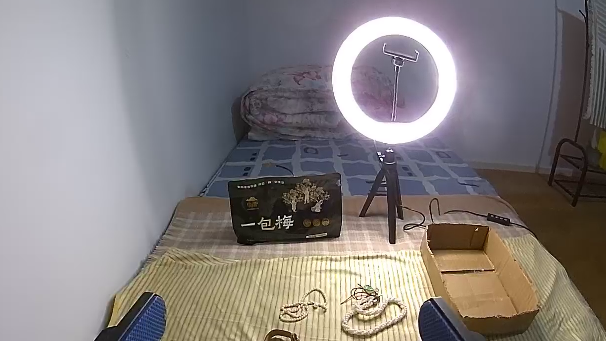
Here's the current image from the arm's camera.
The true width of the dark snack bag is 0.14 metres.
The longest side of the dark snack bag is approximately 0.24 metres.
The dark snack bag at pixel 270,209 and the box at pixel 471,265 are 0.44 metres apart.
